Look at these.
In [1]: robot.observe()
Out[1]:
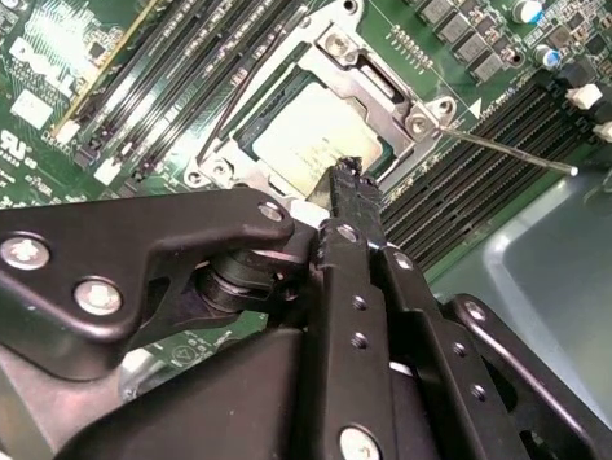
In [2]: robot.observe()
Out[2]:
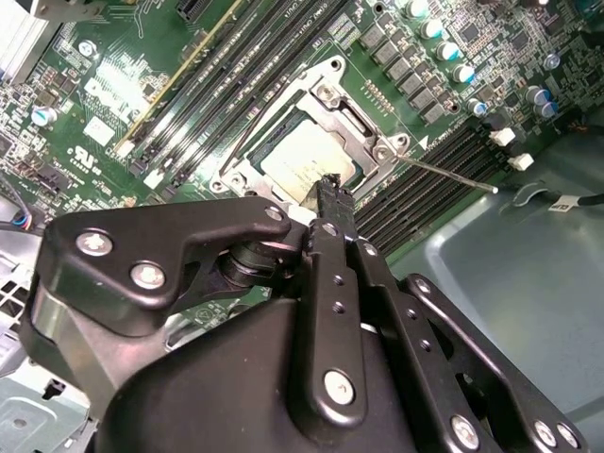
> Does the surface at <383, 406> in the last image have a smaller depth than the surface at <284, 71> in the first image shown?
Yes.
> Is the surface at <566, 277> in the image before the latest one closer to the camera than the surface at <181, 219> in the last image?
No.
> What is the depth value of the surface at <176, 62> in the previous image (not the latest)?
7.7 inches.
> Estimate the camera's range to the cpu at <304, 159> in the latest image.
8.1 inches.
